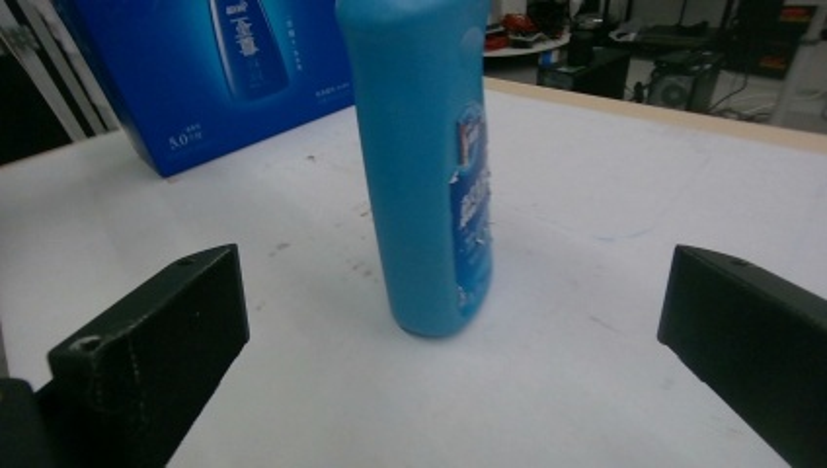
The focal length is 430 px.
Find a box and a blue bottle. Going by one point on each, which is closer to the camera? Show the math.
Box: pixel (219, 73), depth ≈ 41.2 cm
Blue bottle: pixel (414, 39), depth ≈ 14.0 cm
Comparison: 14.0 < 41.2
Closer to the camera: blue bottle
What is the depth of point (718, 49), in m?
2.038
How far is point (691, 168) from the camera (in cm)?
32.6
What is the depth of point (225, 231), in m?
0.329
